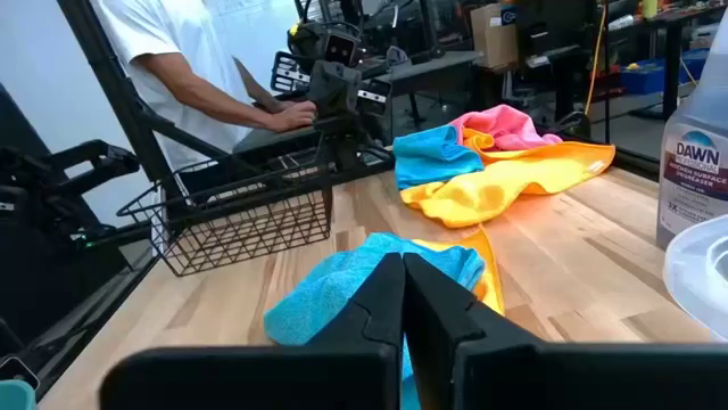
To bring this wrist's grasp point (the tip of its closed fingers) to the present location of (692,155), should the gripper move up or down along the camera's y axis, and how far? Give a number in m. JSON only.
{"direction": "up", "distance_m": 0.058}

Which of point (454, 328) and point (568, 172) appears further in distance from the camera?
point (568, 172)

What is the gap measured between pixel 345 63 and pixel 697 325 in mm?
520

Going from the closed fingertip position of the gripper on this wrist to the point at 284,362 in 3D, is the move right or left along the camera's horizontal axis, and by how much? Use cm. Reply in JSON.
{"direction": "left", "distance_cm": 1.9}

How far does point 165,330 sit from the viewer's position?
0.428 meters

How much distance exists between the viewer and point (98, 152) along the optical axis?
0.777m

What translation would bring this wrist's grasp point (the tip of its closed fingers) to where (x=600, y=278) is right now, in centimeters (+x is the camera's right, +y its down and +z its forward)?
(19.5, 4.6, 21.9)

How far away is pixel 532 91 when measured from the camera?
2853 mm

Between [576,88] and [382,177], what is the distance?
2464 mm

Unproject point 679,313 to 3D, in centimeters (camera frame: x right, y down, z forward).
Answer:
(23.2, 8.1, 27.4)

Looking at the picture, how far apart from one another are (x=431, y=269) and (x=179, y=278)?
21.58 inches

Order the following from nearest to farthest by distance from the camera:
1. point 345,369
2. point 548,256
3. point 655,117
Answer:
point 345,369
point 548,256
point 655,117

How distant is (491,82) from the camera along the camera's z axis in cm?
275.8

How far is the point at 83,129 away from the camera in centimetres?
236.1

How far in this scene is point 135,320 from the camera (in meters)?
0.466

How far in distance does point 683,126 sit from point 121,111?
784mm

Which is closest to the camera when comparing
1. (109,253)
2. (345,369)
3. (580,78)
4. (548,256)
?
(345,369)

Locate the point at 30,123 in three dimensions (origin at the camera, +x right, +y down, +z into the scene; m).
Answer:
(-2.102, -0.510, 2.266)

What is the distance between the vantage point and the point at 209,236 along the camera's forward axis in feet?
2.205

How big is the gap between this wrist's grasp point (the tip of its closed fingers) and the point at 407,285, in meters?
0.021

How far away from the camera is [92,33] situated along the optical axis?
59.2 centimetres

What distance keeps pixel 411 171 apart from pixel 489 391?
598mm

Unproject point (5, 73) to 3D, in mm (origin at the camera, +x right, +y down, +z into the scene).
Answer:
(-2151, -781, 2166)

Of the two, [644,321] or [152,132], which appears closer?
[644,321]

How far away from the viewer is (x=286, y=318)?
1.102ft

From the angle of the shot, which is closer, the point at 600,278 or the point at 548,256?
the point at 600,278

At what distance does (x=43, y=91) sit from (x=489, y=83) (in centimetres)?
294.7
